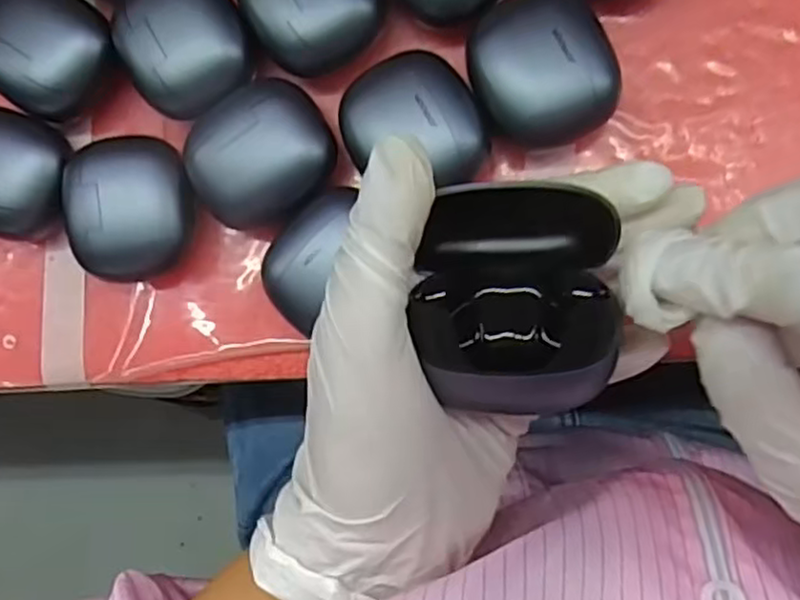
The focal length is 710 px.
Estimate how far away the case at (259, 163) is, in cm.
27.9
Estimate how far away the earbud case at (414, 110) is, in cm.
27.1
